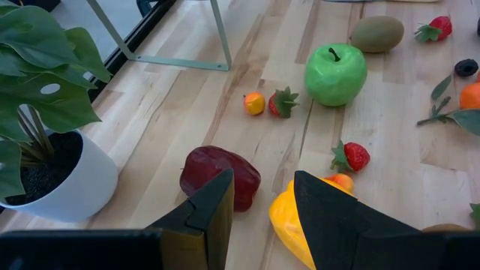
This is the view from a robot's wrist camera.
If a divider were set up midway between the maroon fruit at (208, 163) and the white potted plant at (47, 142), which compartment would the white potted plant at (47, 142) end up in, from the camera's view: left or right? left
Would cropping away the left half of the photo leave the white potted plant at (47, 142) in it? no
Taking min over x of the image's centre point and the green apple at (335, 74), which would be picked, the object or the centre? the centre
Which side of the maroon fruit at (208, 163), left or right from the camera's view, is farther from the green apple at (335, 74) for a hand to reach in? left
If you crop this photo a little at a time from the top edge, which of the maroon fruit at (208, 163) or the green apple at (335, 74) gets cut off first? the green apple
